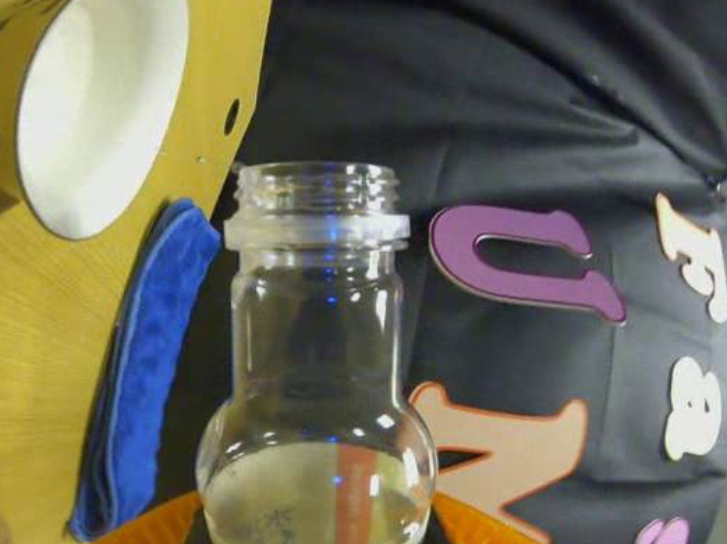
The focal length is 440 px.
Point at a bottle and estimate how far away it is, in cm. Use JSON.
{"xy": [315, 462], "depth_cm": 9.4}
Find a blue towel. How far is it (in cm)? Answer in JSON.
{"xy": [178, 226], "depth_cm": 40.9}
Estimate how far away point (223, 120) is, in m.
0.555
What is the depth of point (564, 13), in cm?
66.1
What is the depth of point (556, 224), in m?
0.766
